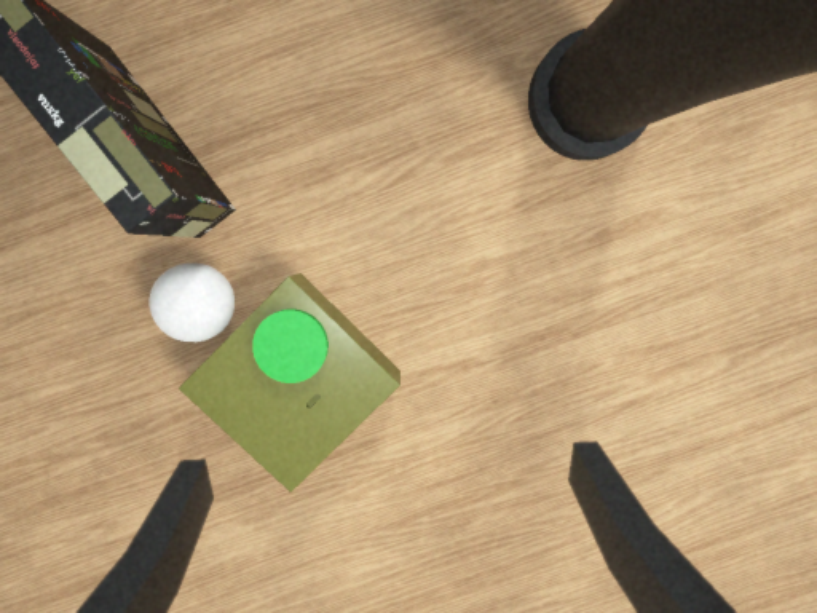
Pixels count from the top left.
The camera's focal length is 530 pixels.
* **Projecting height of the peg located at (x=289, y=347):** 9 mm
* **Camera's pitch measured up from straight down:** 6°
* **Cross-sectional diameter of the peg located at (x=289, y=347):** 50 mm
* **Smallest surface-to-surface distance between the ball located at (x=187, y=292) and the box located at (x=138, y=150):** 18 mm
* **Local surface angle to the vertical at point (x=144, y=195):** 90°
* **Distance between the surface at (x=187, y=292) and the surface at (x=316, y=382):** 105 mm
